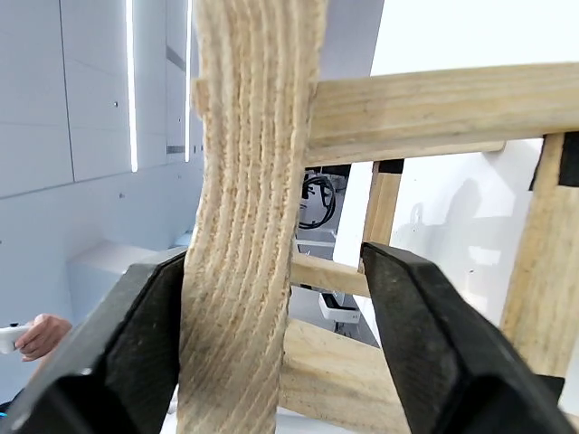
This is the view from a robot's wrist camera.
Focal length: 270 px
Measured from the camera, the point at (300,65) is 7.1cm away.
In the real scene, the point at (240,147) and the point at (235,373) are separated by 5.9cm, point to point.
Seen from the camera, the point at (573,146) lies at a depth of 8.6cm.
From the viewpoint of this photo, the point at (235,373) is 7.3cm away.
Seen from the camera, the point at (240,147) lies at a depth of 7.1cm.
The depth at the point at (431,110) is 7.7cm.
Seen from the camera, the point at (181,259) lies at a depth of 7.7cm.
The direct distance between the point at (181,259) and the point at (300,65) works out to 6.1cm.
